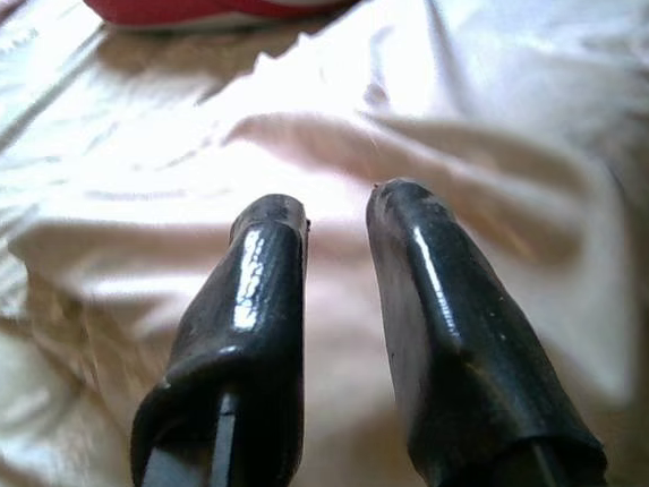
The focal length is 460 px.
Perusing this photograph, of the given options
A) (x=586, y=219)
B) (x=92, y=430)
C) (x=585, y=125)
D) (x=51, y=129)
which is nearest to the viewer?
(x=586, y=219)

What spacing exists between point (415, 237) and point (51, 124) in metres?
0.709

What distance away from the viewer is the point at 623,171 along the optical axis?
0.725 ft

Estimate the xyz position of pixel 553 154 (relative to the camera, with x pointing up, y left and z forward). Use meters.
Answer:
(0.037, -0.096, 0.186)

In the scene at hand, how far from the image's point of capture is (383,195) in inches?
3.74

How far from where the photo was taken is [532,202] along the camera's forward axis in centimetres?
18.3

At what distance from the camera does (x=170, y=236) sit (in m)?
0.256

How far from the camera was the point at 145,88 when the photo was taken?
0.648 meters

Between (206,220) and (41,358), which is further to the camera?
(41,358)

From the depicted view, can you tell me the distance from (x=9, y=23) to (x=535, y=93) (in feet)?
3.611

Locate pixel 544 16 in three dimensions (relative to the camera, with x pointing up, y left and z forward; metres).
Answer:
(0.170, -0.165, 0.332)

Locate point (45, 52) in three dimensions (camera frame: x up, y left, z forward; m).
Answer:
(0.340, 0.496, 0.806)

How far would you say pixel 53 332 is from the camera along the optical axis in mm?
365

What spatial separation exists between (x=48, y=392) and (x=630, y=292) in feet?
1.252

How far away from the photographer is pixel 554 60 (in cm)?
28.4

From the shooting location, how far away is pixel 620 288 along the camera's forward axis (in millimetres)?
163

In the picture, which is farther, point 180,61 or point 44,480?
point 180,61

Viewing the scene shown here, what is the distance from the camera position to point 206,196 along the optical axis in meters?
0.273

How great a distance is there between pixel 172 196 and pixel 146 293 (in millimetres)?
69

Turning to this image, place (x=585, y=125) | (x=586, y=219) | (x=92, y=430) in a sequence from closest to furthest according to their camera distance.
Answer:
(x=586, y=219), (x=585, y=125), (x=92, y=430)

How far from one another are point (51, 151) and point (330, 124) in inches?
19.14

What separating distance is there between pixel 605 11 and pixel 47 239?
426 mm

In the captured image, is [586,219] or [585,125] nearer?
[586,219]
